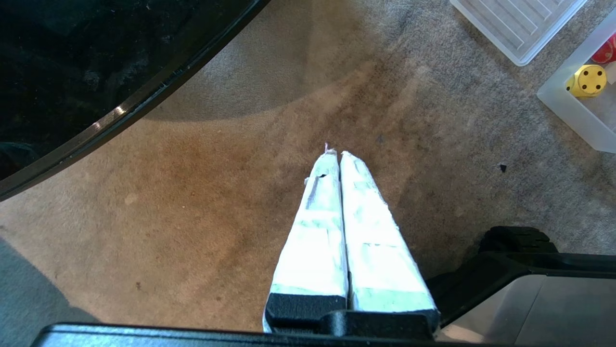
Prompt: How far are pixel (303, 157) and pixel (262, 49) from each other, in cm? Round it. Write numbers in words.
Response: Twenty-one centimetres.

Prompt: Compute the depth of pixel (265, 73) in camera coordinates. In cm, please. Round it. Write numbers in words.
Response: Fifty-seven centimetres.

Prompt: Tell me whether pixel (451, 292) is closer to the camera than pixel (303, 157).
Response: Yes.

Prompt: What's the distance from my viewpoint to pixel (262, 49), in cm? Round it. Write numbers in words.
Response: Fifty-seven centimetres.

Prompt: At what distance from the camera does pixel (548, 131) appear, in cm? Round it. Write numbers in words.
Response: Fifty-seven centimetres.

